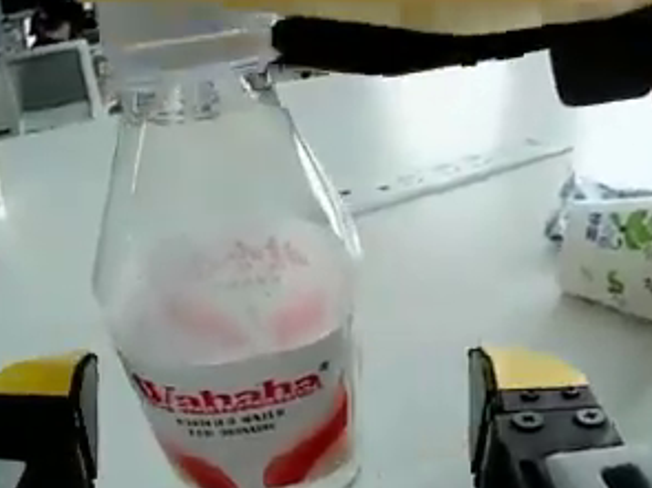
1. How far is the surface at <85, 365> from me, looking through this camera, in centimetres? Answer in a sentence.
Relative to the camera, the surface at <85, 365> sits at a depth of 9.9cm.
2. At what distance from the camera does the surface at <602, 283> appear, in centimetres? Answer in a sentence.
The surface at <602, 283> has a depth from the camera of 22.1cm.
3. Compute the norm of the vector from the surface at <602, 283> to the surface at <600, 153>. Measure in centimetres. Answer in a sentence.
The distance of the surface at <602, 283> from the surface at <600, 153> is about 27.5cm.
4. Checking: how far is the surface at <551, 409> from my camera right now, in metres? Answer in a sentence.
The camera sees the surface at <551, 409> at a depth of 0.082m.
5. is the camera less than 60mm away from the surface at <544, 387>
nope
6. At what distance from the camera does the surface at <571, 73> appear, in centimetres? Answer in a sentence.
The surface at <571, 73> sits 8.3cm from the camera.
